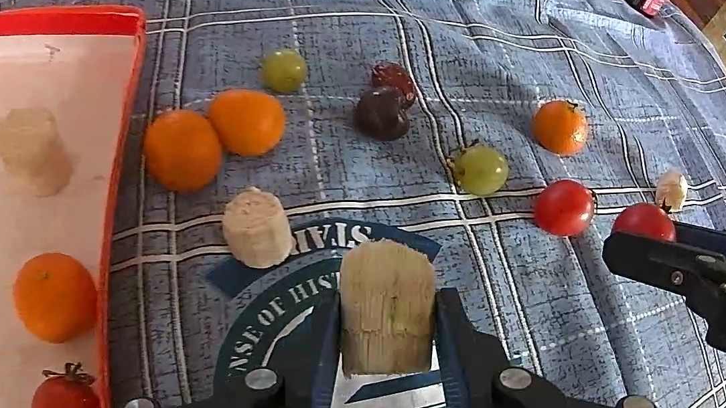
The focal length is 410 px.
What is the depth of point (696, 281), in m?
0.112
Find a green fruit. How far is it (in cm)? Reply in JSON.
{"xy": [282, 68], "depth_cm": 20.7}
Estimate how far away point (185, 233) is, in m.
0.164
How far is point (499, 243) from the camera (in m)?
0.206
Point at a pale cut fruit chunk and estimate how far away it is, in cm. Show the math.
Position in the image: (386, 282)
Opposite edges: (386, 239), (390, 373)
Span in pixels = √((390 − 386)² + (373 − 239)²) = 134 px
Physical span ≈ 3.7 cm
Distance = focal length × physical span / span in pixels = 410 × 3.7 / 134 = 11.3 cm
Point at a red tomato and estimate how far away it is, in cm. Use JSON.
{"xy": [565, 207], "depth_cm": 20.0}
